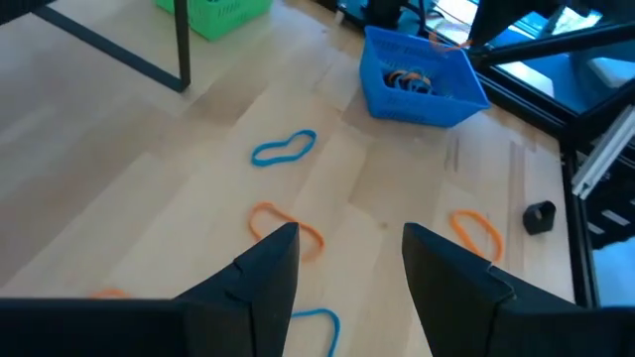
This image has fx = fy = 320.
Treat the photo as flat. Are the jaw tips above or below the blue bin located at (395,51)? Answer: In the photo, the jaw tips are below the blue bin located at (395,51).
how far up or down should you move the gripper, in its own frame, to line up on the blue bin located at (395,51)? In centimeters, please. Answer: It's 7.4 centimeters up in the gripper's frame.
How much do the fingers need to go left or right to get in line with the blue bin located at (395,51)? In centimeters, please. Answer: That's 9.0 centimeters right.
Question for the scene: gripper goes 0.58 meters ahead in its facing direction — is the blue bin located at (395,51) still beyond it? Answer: No.
